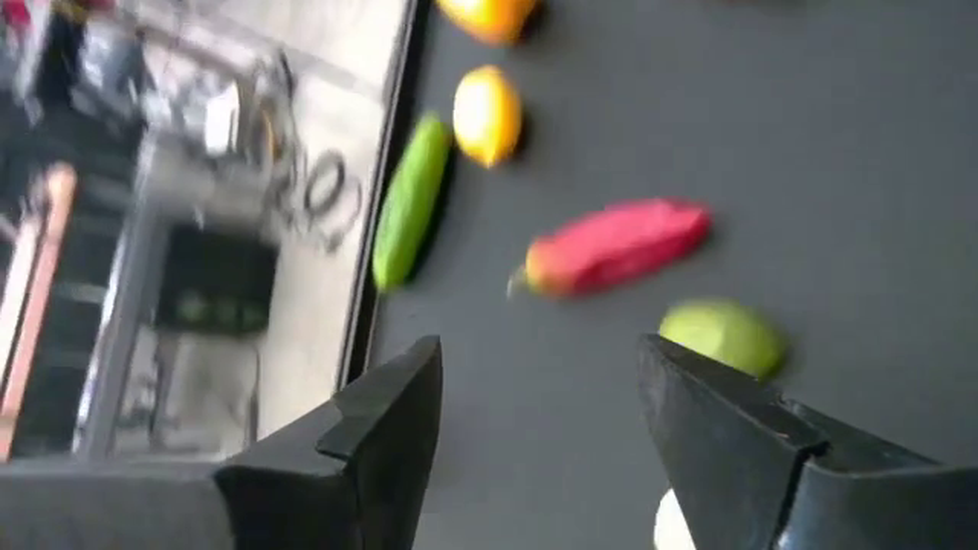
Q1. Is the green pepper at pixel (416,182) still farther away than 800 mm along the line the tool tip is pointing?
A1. no

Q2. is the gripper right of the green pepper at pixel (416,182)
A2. yes

